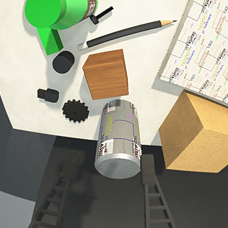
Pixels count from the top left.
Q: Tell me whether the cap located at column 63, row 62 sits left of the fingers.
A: Yes
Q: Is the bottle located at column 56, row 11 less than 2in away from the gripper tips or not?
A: No
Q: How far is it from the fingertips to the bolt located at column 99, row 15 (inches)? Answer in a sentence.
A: Measured from the fingertips, the bolt located at column 99, row 15 is 7in away.
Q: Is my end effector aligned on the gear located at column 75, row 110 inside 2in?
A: No
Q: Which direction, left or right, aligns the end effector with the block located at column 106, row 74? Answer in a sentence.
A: Horizontally, the block located at column 106, row 74 is offset from the gripper to the left.
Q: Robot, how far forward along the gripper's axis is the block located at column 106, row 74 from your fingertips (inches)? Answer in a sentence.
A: The remaining forward travel before the fingers are even with the block located at column 106, row 74 is 5in.
